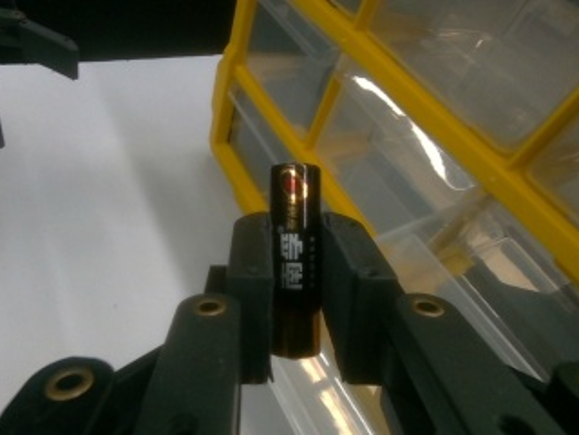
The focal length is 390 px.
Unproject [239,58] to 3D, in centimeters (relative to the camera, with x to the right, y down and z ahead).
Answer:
(-4.6, -14.4, 35.5)

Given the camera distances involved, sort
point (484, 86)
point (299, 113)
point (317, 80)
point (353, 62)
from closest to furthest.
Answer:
point (484, 86) → point (353, 62) → point (317, 80) → point (299, 113)

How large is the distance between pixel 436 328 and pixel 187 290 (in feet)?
0.971

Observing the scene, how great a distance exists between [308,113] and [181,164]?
0.185m

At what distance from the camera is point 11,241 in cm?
31.5

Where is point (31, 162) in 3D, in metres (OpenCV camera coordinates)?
(-0.257, -0.055, 0.371)

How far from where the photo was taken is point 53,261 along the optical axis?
0.315m

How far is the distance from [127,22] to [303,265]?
1.850ft

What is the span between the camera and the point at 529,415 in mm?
47

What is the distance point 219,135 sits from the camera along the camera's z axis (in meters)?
0.422

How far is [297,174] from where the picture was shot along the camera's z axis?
9.5 centimetres

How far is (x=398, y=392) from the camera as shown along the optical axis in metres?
0.067

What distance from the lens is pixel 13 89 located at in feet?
1.392

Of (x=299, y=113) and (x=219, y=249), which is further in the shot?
(x=219, y=249)

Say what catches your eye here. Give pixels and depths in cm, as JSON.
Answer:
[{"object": "battery", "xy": [295, 260], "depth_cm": 9.3}]

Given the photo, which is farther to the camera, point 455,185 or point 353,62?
point 353,62

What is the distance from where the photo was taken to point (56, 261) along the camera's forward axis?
31.6 cm

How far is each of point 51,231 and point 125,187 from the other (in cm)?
8.2
